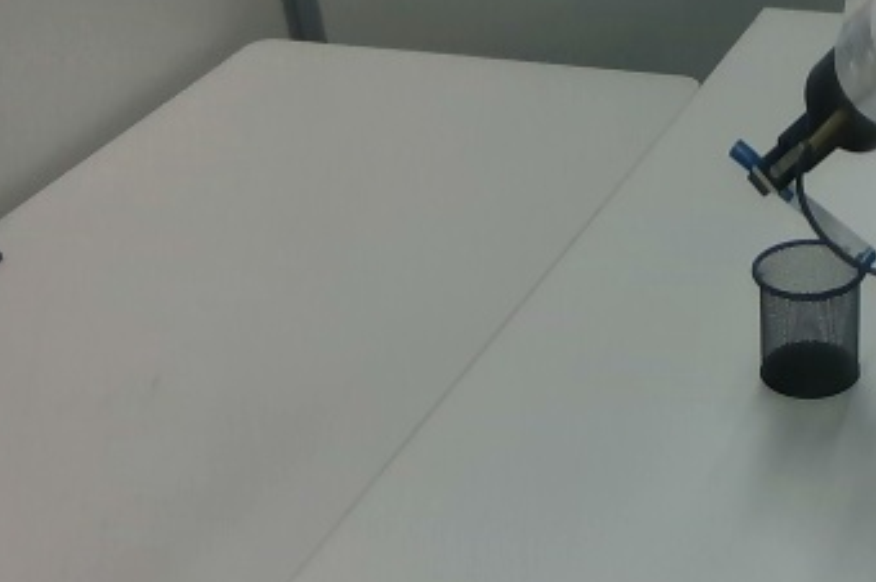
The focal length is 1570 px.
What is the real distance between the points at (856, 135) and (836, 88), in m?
0.04
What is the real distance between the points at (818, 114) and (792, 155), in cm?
4.0
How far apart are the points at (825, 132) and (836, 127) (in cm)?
1.1
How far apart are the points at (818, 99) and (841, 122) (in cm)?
2.4
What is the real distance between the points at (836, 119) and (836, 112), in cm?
0.6
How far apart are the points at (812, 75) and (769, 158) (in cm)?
6.5
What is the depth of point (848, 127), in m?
1.07
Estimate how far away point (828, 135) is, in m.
1.09
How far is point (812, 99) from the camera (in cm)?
108.7
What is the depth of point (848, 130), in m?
1.08
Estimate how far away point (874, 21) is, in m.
1.00
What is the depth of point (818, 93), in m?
1.08
